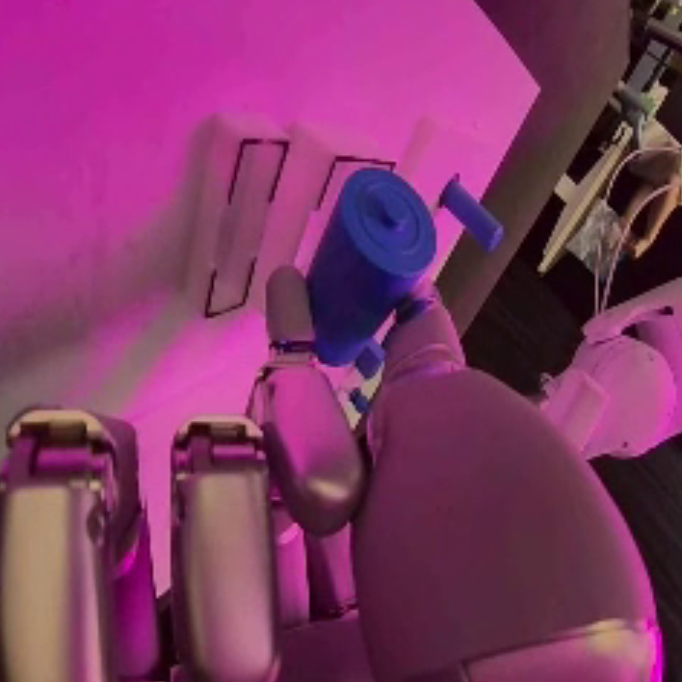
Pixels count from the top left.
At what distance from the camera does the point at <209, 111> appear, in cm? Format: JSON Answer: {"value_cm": 9.9}
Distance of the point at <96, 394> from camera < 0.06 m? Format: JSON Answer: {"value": false}
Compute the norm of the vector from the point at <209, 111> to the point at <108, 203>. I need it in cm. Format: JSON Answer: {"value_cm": 3.4}
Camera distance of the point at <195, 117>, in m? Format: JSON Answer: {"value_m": 0.097}
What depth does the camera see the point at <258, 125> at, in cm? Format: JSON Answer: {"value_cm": 10.9}
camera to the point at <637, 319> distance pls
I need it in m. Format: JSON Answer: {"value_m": 0.302}
